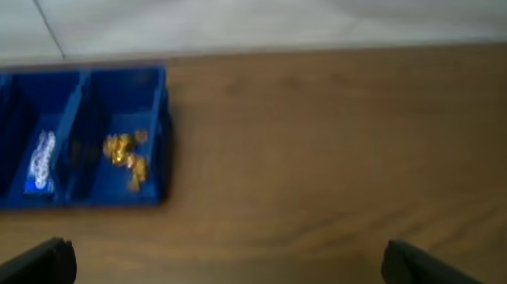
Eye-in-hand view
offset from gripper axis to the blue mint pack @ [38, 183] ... Left: 205 mm; down: 128 mm.
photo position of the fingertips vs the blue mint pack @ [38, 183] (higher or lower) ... Lower.
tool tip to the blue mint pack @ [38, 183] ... 316 mm.
